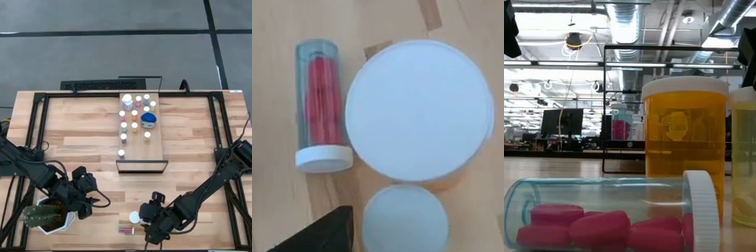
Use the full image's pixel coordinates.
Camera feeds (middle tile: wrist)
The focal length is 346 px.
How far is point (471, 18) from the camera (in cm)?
17.8
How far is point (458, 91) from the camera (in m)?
0.104
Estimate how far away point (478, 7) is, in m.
0.178
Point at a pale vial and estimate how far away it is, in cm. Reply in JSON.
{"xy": [404, 229], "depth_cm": 11.1}
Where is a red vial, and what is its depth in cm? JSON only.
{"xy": [319, 101], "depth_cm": 16.6}
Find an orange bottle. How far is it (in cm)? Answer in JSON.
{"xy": [420, 113], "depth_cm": 10.4}
